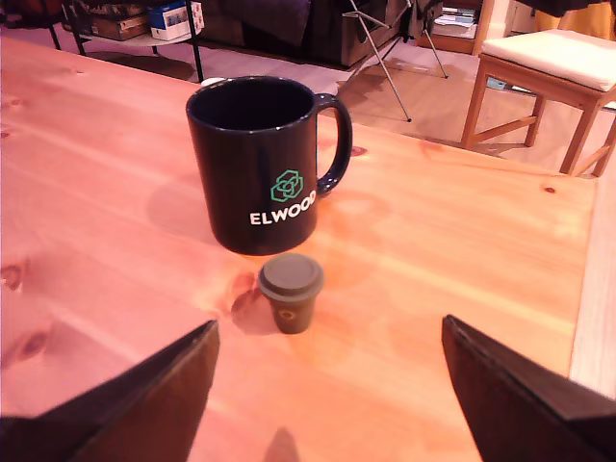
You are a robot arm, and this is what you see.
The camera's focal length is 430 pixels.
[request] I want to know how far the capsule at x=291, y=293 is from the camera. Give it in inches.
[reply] Roughly 9.0 in.
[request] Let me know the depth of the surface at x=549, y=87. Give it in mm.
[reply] Roughly 1304 mm.
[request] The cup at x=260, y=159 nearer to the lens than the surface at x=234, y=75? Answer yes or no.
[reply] Yes.
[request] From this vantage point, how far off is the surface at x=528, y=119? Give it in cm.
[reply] Roughly 180.3 cm.
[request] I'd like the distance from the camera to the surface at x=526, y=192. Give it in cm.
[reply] Roughly 35.9 cm.
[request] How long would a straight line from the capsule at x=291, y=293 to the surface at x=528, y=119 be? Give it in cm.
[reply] Roughly 188.7 cm.
